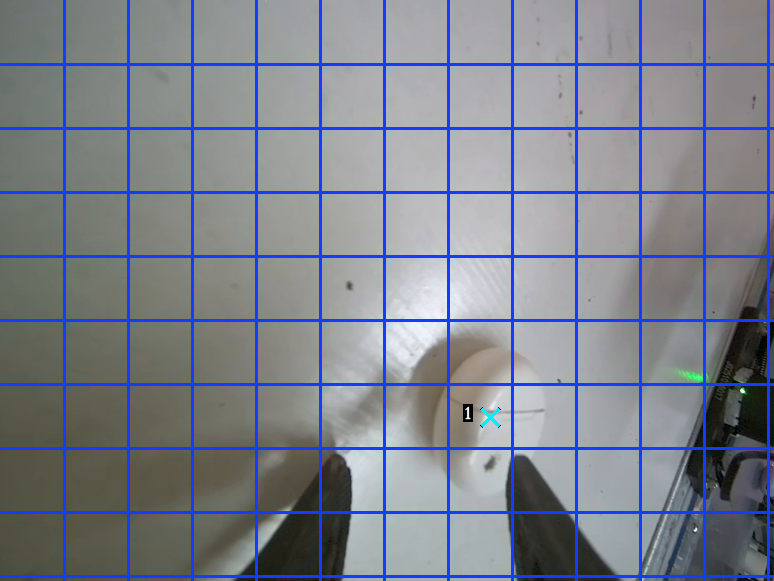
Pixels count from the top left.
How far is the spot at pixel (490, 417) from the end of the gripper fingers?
2.7 cm
